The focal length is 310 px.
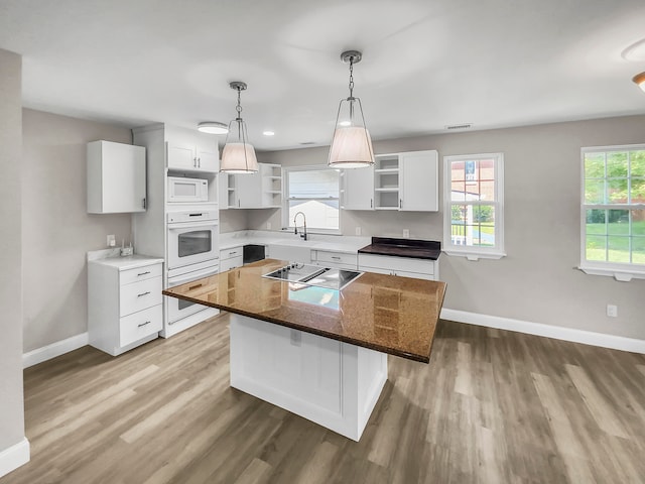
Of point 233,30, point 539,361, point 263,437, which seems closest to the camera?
point 233,30

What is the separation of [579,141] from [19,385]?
205 inches

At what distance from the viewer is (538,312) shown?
12.0 ft

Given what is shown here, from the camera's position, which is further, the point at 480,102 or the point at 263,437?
the point at 480,102

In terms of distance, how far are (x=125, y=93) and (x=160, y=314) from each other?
2.26m

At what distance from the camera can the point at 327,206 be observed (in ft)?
16.2

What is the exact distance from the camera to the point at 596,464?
1.87 metres

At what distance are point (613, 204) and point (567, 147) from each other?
0.77 metres

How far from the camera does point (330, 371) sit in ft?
7.00

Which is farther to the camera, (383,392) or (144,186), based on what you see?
(144,186)

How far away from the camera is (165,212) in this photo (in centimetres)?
351

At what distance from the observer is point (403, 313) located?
182 cm

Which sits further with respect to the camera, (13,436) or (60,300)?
(60,300)

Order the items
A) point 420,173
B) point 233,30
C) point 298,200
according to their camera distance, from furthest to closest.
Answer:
1. point 298,200
2. point 420,173
3. point 233,30

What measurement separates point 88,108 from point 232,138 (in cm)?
158

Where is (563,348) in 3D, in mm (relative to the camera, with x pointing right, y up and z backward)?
(2576, -1135, -3346)

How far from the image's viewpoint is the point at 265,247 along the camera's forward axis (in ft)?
15.9

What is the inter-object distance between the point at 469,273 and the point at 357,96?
2626 mm

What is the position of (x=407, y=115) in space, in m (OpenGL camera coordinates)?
(0.87, 1.29, -3.19)

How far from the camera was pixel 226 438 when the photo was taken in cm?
208

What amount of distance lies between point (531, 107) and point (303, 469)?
3.48 meters

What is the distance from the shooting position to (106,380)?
2.75 m

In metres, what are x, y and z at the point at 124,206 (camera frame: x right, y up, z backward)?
(-2.15, 0.39, -3.40)
